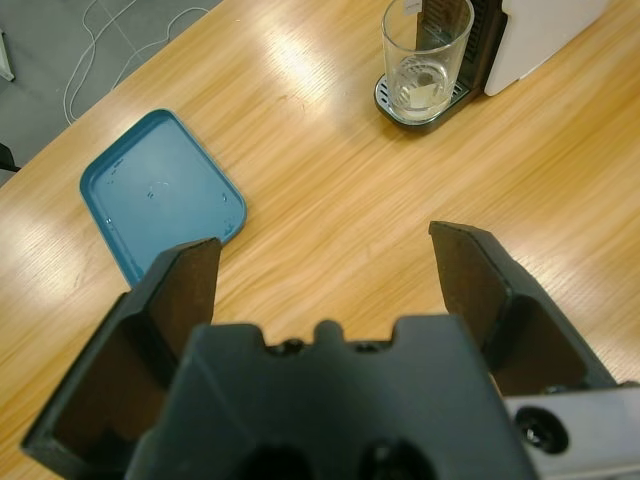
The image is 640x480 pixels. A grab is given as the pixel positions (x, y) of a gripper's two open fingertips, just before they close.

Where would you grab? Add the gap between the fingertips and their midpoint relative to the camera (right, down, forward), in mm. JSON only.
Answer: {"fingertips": [[179, 144], [201, 125]], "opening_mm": 39, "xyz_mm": [-183, -167, 398]}

